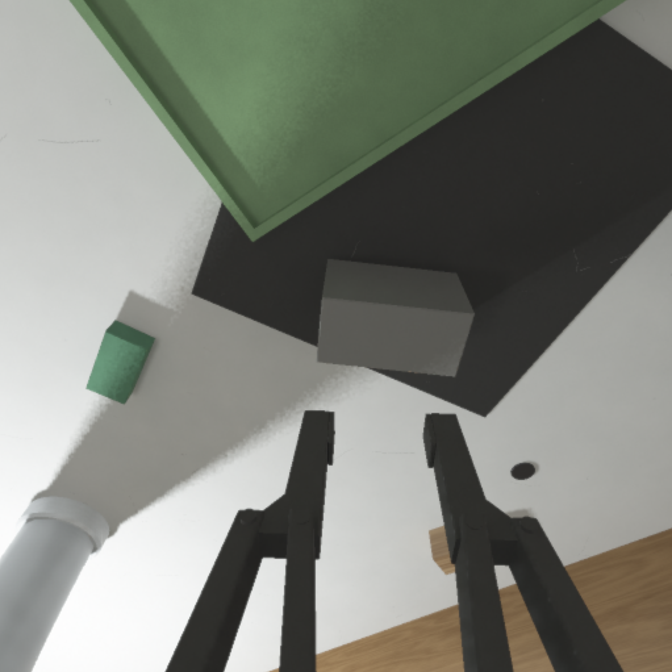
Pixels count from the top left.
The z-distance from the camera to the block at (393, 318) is 28 cm.
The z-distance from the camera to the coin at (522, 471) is 43 cm.
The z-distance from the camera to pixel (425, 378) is 37 cm.
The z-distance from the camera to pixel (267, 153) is 28 cm.
